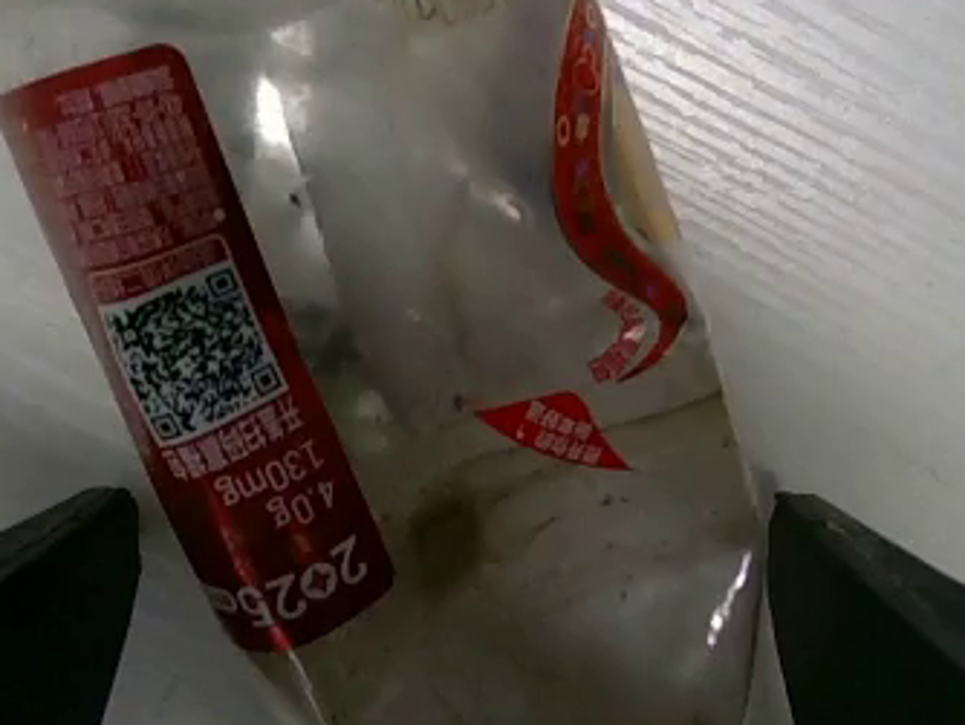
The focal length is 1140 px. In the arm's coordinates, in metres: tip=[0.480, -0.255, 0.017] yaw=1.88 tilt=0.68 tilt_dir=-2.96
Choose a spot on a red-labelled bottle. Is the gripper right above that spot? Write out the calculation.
Red-labelled bottle: pixel (408, 411)
Going straight down, the gripper lands at: (445, 516)
Gap right in the picture ≈ -0.006 m
Gap up in the picture ≈ 0.024 m
Picture right, in the arm's axes = (cos(yaw), sin(yaw)) = (cos(1.88), sin(1.88)) = (-0.304, 0.953)
Picture up, in the arm's axes = (-sin(yaw), cos(yaw)) = (-0.953, -0.304)
Move = gap right × picture right + gap up × picture up = -0.006 × (-0.304, 0.953) + 0.024 × (-0.953, -0.304) = (-0.021, -0.013) m
Target = tip + move = (0.480, -0.255) + (-0.021, -0.013) = (0.459, -0.268) m
Length of the move = √((-0.021)² + (-0.013)²) = 0.025 m
Lined up (within 0.02 m)? 0.025 ≥ 0.02, so no
